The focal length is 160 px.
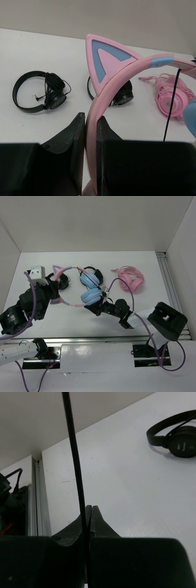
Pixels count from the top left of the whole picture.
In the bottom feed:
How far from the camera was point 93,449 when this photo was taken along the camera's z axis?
1.676 ft

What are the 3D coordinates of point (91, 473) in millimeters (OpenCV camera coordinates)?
(-17, -46, 437)

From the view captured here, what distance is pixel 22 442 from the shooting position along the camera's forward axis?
60.0 centimetres

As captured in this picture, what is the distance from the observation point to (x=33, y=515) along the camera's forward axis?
0.41 meters

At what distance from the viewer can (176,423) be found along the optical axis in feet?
1.47

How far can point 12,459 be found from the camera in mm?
626

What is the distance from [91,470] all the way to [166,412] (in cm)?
31.6

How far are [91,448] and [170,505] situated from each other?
32.2cm

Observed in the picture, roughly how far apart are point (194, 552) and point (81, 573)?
230 mm

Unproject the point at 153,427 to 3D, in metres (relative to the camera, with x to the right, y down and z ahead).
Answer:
(0.153, -0.172, 0.439)

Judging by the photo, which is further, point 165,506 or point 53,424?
point 53,424

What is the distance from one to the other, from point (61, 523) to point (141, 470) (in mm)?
218

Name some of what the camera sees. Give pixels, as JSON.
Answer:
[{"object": "thin black cable", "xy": [73, 449]}]

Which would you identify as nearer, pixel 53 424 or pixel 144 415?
pixel 144 415

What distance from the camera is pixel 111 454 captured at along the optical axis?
460 millimetres

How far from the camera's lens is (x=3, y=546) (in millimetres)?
32

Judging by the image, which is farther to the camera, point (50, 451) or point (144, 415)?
point (50, 451)

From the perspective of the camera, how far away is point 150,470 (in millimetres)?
365
